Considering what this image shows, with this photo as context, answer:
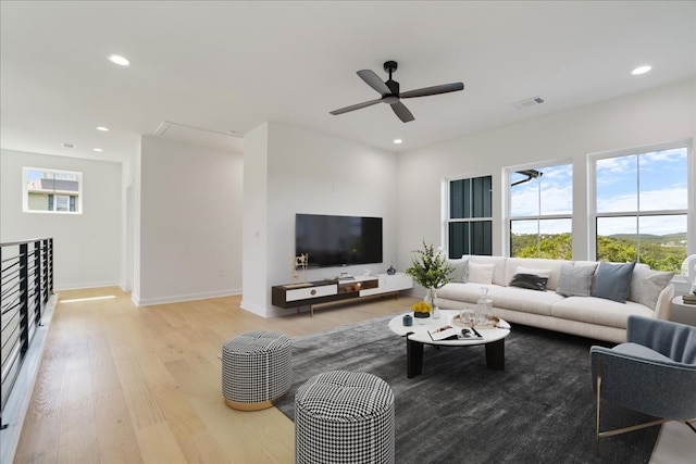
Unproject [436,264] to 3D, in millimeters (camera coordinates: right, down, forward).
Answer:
(891, 328, 3312)

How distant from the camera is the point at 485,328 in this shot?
3.02 m

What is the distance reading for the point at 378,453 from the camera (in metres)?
1.53

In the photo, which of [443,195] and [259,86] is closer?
[259,86]

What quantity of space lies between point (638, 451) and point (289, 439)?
1.97 meters

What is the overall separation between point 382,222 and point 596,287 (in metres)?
3.57

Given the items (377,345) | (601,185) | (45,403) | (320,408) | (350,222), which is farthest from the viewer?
(350,222)

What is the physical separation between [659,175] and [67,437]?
6191 millimetres

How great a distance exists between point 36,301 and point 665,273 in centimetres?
690

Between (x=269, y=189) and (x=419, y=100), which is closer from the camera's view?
(x=419, y=100)

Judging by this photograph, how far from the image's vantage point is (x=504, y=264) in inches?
195

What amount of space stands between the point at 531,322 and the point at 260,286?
12.2ft

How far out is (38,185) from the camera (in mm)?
6922

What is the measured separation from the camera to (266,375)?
232 centimetres

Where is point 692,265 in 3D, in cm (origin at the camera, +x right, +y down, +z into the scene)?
(371, 36, 356)

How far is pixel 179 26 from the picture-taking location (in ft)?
8.84

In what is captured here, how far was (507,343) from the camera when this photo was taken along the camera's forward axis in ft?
12.0

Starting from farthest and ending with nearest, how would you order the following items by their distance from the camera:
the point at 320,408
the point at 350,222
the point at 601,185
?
the point at 350,222, the point at 601,185, the point at 320,408

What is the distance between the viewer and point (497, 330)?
295 cm

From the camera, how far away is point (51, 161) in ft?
22.9

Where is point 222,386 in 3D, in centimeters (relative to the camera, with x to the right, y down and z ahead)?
(-92, 113, 241)

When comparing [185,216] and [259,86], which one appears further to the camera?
[185,216]

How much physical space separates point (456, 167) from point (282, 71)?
365 centimetres
